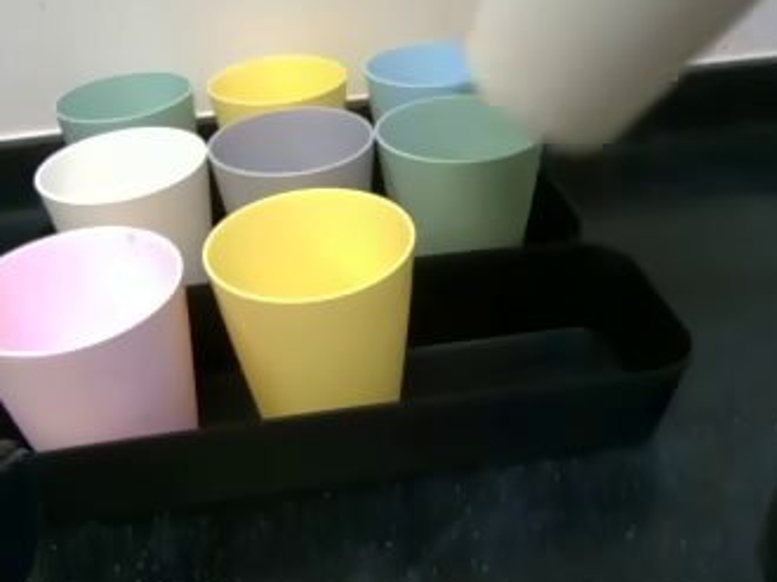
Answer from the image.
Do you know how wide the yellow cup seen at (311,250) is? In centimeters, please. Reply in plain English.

The width of the yellow cup seen at (311,250) is 6 cm.

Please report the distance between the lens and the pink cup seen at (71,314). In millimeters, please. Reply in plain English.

The distance from the camera to the pink cup seen at (71,314) is 296 mm.

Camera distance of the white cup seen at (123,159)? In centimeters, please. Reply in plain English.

The distance between the lens and the white cup seen at (123,159) is 38 cm.

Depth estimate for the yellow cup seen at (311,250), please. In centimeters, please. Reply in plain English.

The camera is separated from the yellow cup seen at (311,250) by 31 cm.

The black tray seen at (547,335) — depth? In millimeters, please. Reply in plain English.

Measured from the camera, the black tray seen at (547,335) is 354 mm away.

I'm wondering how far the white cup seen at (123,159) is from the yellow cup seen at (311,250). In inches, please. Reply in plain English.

Going straight from the yellow cup seen at (311,250) to the white cup seen at (123,159) covers 5 in.

